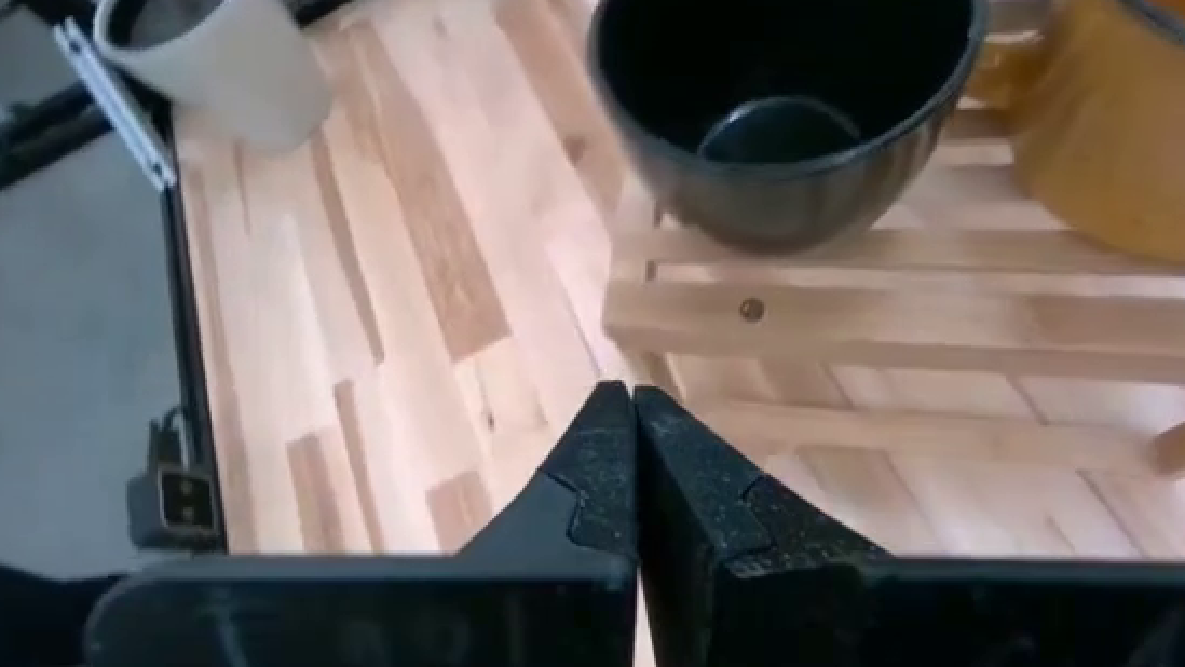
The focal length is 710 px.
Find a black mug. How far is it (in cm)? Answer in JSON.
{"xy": [795, 11], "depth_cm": 25.0}
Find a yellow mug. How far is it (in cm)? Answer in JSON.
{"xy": [1114, 93], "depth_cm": 18.6}
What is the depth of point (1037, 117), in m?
0.23
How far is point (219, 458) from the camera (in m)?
0.49
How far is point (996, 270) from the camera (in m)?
0.25
